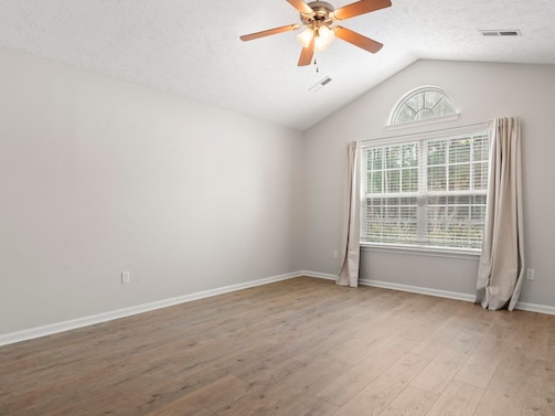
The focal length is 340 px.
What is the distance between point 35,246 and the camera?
3205 mm

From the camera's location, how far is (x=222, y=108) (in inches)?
189

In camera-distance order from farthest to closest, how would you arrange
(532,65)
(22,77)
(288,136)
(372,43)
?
1. (288,136)
2. (532,65)
3. (22,77)
4. (372,43)

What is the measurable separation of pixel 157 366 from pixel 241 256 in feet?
8.44

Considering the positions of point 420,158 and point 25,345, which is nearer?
point 25,345

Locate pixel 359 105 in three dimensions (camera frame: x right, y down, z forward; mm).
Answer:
(1288, -1603, 5261)

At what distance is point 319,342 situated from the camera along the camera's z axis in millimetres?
2905

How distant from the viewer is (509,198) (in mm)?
3817

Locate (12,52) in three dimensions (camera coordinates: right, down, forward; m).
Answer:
(-2.31, -1.36, 3.13)

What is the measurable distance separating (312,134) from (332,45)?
213 cm

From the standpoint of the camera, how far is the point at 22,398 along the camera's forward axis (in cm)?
212

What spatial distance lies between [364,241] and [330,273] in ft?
2.74

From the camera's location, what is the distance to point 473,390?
2.06m

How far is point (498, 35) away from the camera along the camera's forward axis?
328 cm

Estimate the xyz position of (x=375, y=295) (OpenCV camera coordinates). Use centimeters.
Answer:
(134, 119, 451)

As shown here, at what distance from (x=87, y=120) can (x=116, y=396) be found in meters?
2.66

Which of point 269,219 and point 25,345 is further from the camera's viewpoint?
point 269,219

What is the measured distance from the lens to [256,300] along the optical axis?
431cm

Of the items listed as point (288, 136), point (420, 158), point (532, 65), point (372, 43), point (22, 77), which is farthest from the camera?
point (288, 136)

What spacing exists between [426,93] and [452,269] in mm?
2458

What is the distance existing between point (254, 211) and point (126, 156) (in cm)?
202

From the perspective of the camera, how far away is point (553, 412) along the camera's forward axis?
180 centimetres
